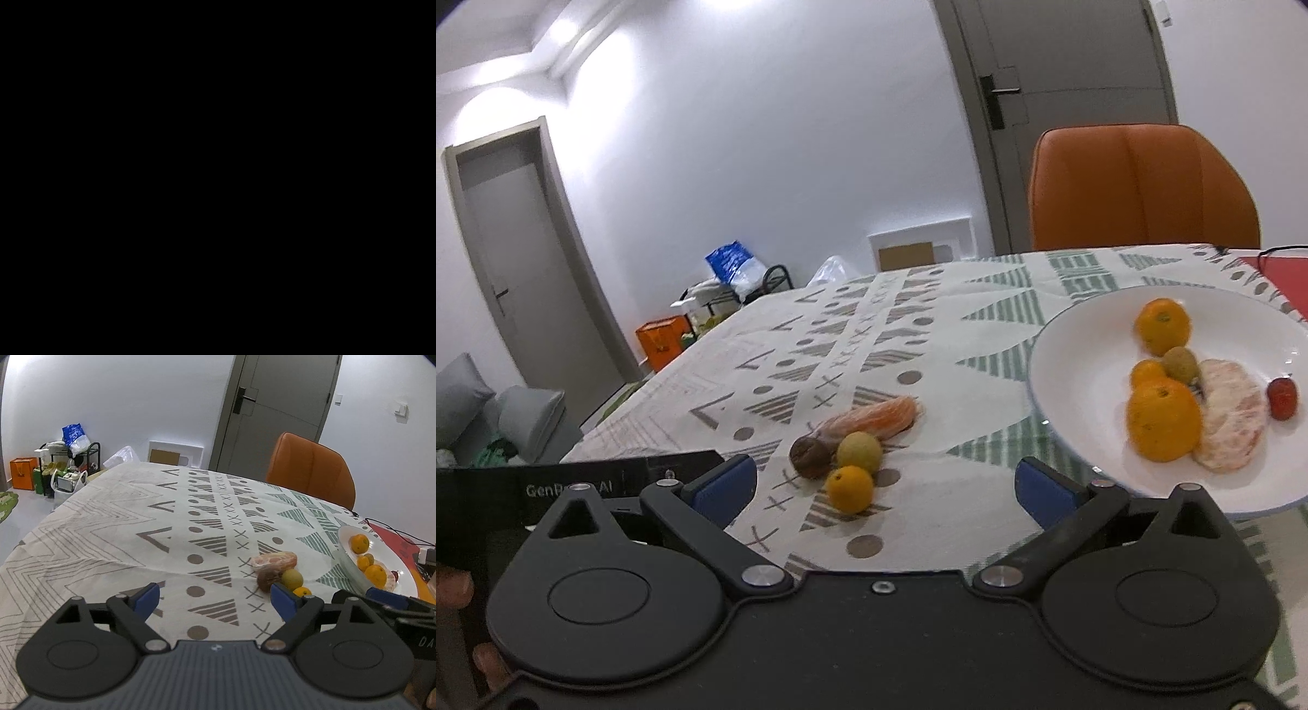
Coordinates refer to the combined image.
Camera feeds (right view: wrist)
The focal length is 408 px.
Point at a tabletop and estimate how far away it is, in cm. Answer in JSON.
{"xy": [927, 351], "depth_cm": 31.6}
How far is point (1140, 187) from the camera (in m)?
0.586
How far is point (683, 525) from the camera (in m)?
0.068
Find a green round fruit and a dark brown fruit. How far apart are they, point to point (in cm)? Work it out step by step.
Green round fruit: at (859, 452), depth ≈ 21.8 cm
Dark brown fruit: at (811, 456), depth ≈ 22.7 cm
Offset across the image ≈ 2.9 cm
Depth offset = 22.7 - 21.8 = 0.9 cm
Distance = sqrt(offset across the image^2 + depth offset^2) = sqrt(2.9^2 + 0.9^2) = 3.0 cm
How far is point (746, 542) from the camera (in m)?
0.199
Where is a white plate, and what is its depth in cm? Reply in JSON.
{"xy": [1080, 351], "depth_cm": 23.4}
